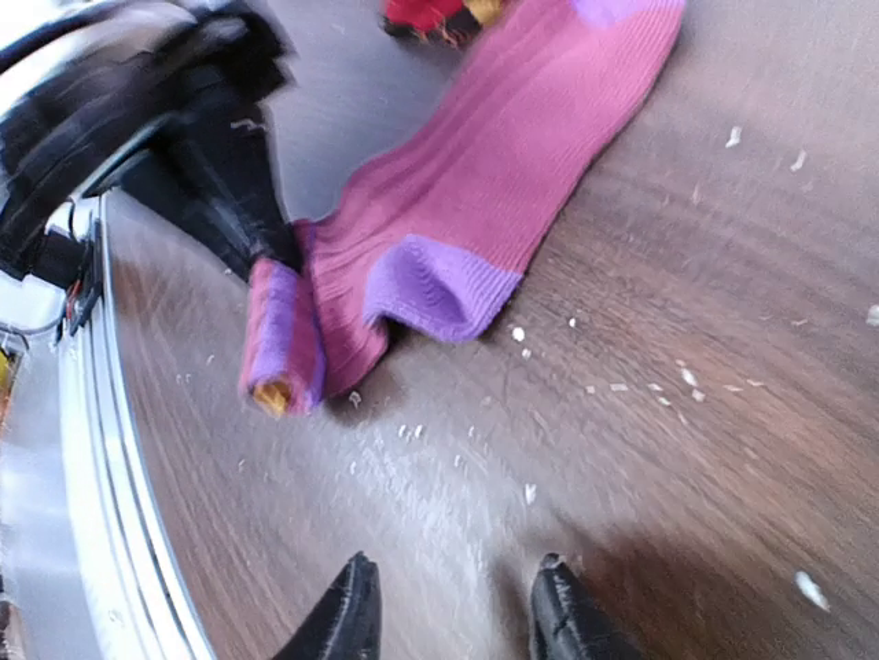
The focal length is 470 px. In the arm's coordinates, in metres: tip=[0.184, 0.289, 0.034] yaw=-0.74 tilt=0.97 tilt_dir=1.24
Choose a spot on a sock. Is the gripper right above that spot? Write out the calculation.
Sock: at (434, 233)
Spot straight below the gripper: (501, 568)
Offset right in the picture ≈ -0.014 m
Offset up in the picture ≈ 0.106 m
Picture right, in the arm's axes = (cos(yaw), sin(yaw)) = (cos(-0.74), sin(-0.74)) = (0.738, -0.674)
Picture up, in the arm's axes = (-sin(yaw), cos(yaw)) = (0.674, 0.738)
Move = offset right · picture right + offset up · picture up = -0.014 · (0.738, -0.674) + 0.106 · (0.674, 0.738) = (0.061, 0.088) m
Target = tip + move = (0.184, 0.289) + (0.061, 0.088) = (0.245, 0.377) m
Distance to move = √(0.061² + 0.088²) = 0.107 m
Lined up (within 0.02 m)? 0.107 ≥ 0.02, so no
